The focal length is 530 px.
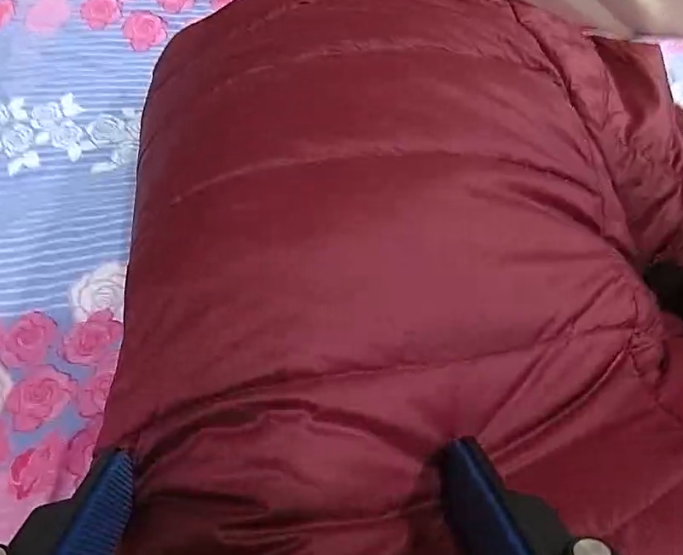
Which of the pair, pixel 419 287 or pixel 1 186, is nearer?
pixel 419 287

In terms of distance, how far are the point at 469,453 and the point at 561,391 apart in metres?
0.041

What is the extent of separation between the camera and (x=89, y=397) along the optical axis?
18.2 cm

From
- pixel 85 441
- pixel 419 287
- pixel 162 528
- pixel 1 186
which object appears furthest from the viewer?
pixel 1 186

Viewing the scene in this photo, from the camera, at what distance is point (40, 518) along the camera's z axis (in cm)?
7.6

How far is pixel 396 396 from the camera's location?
0.112m

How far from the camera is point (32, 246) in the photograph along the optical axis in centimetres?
24.5

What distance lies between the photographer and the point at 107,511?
89 mm

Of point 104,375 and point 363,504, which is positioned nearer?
point 363,504

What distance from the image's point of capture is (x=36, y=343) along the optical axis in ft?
0.668

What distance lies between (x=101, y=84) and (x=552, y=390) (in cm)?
33.4

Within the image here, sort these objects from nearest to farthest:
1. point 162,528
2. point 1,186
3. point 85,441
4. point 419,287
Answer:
point 162,528 < point 419,287 < point 85,441 < point 1,186

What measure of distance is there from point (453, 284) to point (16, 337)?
0.636 feet

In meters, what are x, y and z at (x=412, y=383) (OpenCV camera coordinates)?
(0.016, 0.023, 0.115)

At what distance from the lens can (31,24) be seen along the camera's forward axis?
1.064 ft

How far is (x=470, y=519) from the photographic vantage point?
96 millimetres

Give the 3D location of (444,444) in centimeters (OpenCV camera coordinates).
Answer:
(2.4, 3.8, 11.5)

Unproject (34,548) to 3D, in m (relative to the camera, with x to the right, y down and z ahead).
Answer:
(-0.051, 0.046, 0.069)

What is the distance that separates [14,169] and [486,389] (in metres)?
0.302

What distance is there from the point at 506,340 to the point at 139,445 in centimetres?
9.1

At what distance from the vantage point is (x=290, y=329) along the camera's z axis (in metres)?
0.112

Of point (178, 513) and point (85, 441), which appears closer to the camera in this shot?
point (178, 513)

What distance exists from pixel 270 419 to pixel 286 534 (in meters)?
0.024
